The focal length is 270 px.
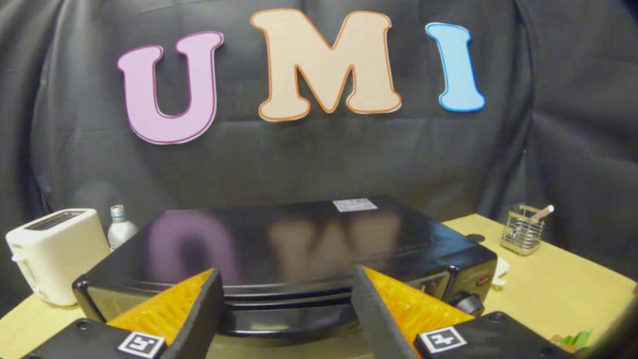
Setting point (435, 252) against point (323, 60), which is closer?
point (435, 252)

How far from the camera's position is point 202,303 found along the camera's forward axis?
103 millimetres

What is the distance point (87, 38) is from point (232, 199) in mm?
723

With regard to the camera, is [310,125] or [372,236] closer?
[372,236]

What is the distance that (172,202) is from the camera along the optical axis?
1.943 feet

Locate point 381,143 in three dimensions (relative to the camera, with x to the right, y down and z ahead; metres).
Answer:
(0.152, -0.100, 0.634)

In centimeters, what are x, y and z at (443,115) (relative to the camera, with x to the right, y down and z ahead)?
(33.8, -19.0, 64.8)

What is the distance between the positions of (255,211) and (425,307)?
0.249 metres

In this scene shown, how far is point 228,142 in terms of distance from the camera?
0.582m

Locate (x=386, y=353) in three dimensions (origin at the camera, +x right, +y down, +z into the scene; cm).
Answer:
(2.8, 7.7, 8.0)

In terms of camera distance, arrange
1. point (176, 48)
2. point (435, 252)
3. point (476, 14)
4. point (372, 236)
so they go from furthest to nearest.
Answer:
1. point (476, 14)
2. point (176, 48)
3. point (372, 236)
4. point (435, 252)

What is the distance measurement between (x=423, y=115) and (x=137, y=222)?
817 millimetres

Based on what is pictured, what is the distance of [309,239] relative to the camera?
23.3cm

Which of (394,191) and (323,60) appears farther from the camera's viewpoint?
(394,191)

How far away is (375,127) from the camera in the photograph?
62.4 centimetres

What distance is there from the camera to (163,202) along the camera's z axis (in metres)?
0.589

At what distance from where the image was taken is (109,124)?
0.523m

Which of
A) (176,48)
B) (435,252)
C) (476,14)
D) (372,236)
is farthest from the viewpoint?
(476,14)

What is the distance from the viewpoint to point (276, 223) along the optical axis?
0.904ft

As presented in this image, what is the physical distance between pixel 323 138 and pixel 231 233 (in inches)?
16.24

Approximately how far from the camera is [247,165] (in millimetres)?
601

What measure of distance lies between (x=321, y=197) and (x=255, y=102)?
0.298m

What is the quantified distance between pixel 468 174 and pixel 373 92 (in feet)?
1.283
